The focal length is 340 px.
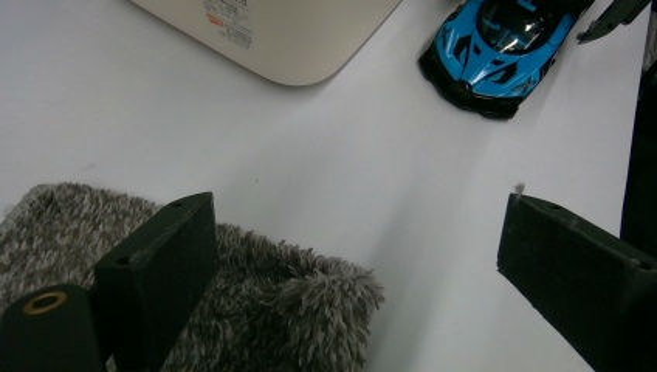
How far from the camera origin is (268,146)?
18.1 centimetres

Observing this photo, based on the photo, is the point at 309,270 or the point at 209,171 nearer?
the point at 309,270

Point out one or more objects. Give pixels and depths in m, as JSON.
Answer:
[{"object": "tub", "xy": [287, 39], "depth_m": 0.158}, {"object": "fuzzy cloth", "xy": [256, 303], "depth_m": 0.125}]

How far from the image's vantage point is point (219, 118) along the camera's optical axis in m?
0.185

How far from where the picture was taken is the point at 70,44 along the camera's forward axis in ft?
0.643

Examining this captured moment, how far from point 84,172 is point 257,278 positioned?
0.104 metres

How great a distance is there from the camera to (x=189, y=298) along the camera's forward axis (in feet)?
0.257

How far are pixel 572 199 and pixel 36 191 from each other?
26.5 centimetres

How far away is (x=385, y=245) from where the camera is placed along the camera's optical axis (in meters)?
0.165

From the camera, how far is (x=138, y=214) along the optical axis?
149 millimetres

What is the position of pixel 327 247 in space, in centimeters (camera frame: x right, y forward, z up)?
(-0.1, 16.2, -2.9)

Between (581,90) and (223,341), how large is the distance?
0.852ft

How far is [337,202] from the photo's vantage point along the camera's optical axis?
17.2 centimetres

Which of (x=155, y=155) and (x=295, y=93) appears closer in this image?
(x=155, y=155)

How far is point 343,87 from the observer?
203mm

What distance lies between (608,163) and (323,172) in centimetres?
17.2

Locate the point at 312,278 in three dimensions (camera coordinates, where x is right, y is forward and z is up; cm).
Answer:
(-0.5, 9.7, -2.7)

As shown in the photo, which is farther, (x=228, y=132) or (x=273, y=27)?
(x=228, y=132)
